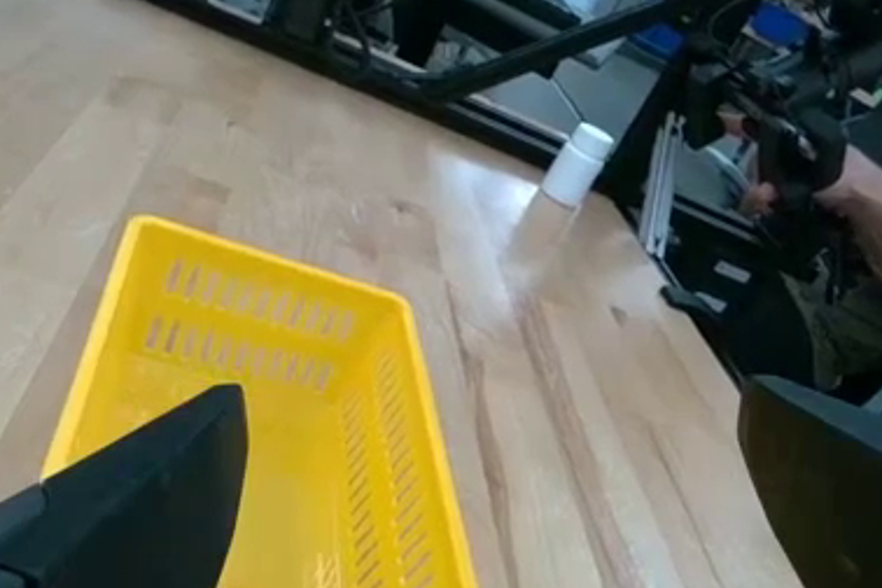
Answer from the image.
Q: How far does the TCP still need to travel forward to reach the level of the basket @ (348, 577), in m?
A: Around 0.109 m.
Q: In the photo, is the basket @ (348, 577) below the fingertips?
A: Yes.
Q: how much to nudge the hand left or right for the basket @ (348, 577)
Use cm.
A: Left 3.4 cm.
